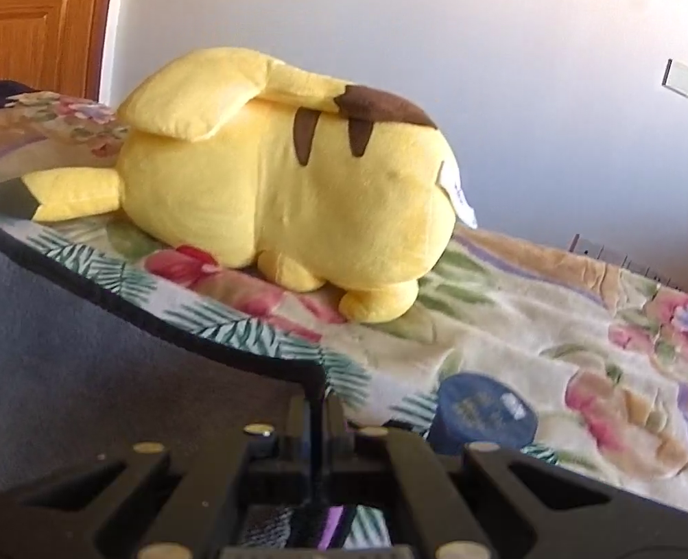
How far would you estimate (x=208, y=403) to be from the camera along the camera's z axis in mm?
161

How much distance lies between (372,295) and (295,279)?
0.079 metres

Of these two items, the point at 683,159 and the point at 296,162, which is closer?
the point at 296,162

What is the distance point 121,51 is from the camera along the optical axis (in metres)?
1.623

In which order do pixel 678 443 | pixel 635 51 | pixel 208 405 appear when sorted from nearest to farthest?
pixel 208 405
pixel 678 443
pixel 635 51

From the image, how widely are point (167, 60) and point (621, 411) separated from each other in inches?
66.77

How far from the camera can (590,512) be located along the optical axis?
62 mm

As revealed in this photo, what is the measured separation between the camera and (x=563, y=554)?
0.177ft

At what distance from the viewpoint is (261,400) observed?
15.9cm

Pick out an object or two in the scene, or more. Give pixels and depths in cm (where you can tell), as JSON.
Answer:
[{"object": "dark blue cup", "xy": [487, 409], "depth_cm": 29.5}, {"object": "floral bedspread", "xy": [589, 319], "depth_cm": 60.5}, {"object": "gray cloth", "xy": [5, 346]}]

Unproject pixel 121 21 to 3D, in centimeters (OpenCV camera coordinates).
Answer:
(-80.3, -95.6, 156.8)

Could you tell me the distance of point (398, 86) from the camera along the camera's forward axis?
4.551 feet

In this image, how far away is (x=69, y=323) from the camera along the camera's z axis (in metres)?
0.173

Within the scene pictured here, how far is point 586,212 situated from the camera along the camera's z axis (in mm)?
1343

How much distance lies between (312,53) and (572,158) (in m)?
0.816

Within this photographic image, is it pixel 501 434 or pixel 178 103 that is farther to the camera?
pixel 178 103

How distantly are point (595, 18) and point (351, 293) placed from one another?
3.775 feet

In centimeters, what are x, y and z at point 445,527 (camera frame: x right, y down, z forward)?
(1.4, 3.3, 6.2)
